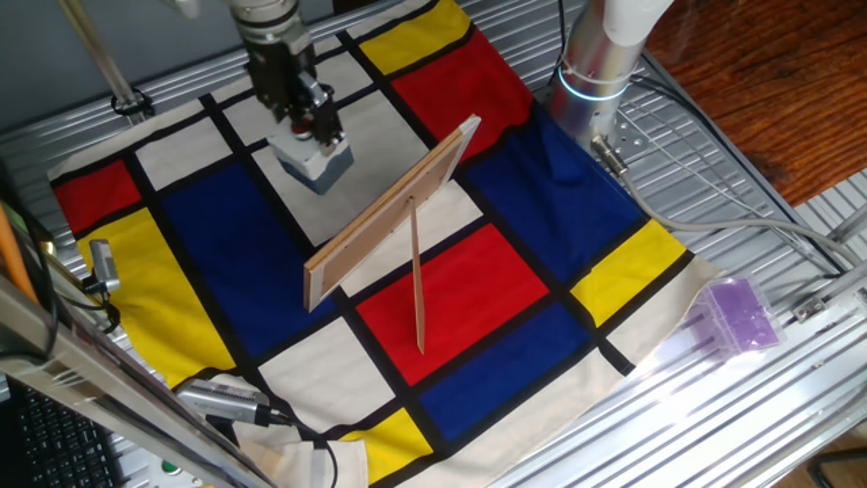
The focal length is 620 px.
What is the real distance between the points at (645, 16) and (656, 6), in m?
0.020
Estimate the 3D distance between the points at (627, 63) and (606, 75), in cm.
3.8
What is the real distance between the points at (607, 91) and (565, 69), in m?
0.080
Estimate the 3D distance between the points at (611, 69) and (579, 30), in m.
0.083
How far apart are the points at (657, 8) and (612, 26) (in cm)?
6.6
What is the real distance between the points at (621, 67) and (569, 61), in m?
0.086
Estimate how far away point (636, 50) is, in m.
0.994
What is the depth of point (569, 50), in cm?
104.0
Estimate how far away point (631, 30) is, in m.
0.940
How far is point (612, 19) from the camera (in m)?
0.914
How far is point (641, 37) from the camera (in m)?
0.968
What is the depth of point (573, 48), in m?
1.024
